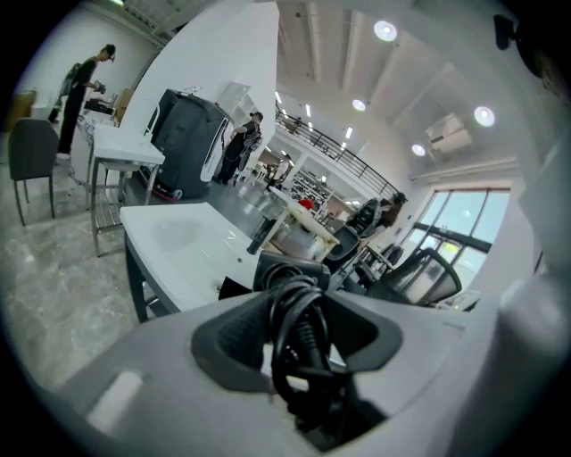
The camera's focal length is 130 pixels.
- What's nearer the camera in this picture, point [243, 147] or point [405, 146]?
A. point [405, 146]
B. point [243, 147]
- B
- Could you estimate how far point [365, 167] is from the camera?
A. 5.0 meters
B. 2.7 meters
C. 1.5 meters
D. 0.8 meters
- A
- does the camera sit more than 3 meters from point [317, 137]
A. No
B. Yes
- B
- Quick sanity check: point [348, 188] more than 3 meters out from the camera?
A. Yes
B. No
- A
